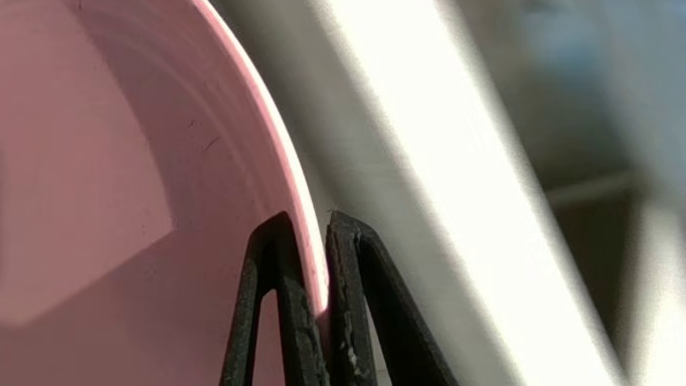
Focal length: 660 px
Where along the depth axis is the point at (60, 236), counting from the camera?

17.1 cm

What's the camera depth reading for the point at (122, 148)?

15.9 cm

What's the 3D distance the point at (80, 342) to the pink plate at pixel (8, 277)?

3.1 cm

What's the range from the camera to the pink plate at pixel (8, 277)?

17.8 cm

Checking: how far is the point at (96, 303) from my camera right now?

16.7 cm

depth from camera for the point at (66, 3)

15.4 cm

